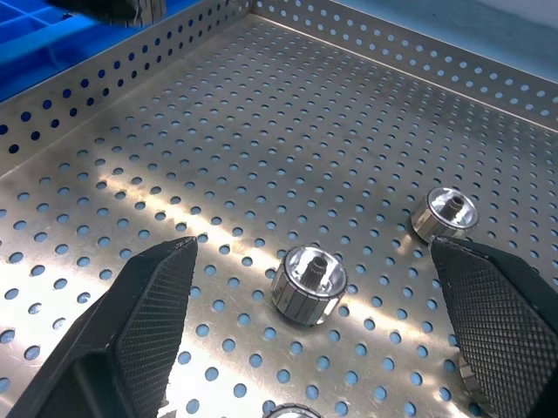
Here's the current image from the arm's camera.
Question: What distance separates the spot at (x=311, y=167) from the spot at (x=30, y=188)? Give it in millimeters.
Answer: The 3D distance between the spot at (x=311, y=167) and the spot at (x=30, y=188) comes to 201 mm.

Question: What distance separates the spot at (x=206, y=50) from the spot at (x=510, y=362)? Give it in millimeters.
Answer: The 3D distance between the spot at (x=206, y=50) and the spot at (x=510, y=362) comes to 378 mm.

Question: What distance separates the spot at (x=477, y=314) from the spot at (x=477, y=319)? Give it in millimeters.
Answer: The 3D distance between the spot at (x=477, y=314) and the spot at (x=477, y=319) comes to 1 mm.

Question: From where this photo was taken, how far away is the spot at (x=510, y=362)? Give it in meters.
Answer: The z-distance from the camera to the spot at (x=510, y=362) is 0.067 m.

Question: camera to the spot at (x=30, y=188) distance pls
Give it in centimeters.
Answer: Relative to the camera, the spot at (x=30, y=188) sits at a depth of 22.2 cm.

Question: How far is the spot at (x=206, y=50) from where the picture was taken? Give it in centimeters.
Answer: The range from the camera to the spot at (x=206, y=50) is 36.6 cm.

